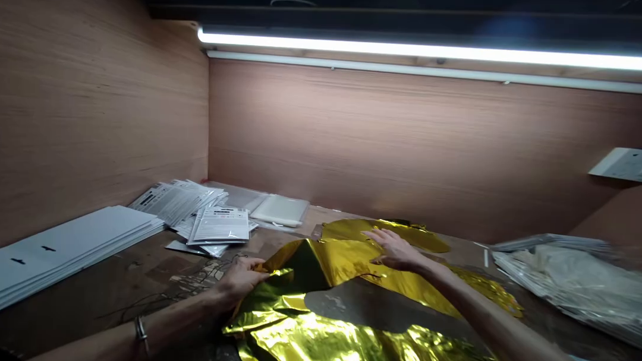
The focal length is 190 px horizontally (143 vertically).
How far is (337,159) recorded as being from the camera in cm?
63.2

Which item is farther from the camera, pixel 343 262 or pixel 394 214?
pixel 394 214

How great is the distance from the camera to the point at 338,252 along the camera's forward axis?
45.7 centimetres

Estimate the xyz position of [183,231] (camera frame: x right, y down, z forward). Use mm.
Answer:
(-326, 161, 395)

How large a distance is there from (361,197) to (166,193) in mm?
615

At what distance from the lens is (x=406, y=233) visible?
25.82 inches

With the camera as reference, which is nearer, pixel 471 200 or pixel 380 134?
pixel 380 134

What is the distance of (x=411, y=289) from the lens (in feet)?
1.342

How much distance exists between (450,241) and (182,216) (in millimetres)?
816

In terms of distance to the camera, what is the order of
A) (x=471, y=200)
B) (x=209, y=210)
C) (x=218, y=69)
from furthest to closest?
(x=471, y=200)
(x=218, y=69)
(x=209, y=210)

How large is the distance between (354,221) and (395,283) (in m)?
0.266

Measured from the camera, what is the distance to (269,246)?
43.7cm

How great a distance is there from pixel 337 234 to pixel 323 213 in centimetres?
13.8

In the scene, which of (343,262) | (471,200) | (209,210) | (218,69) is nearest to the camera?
(343,262)

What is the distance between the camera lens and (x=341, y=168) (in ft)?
2.114

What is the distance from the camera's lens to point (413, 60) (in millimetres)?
474

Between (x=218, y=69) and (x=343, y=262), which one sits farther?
(x=218, y=69)

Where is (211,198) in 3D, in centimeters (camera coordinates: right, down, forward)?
(-33.7, 7.2, 52.3)

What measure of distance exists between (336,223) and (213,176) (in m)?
0.554

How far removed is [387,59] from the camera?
0.473 meters

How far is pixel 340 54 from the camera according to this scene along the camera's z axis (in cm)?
47.1

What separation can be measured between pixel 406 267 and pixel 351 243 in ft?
0.671

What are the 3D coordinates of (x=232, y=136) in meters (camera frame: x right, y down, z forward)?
(-0.325, -0.213, 0.637)
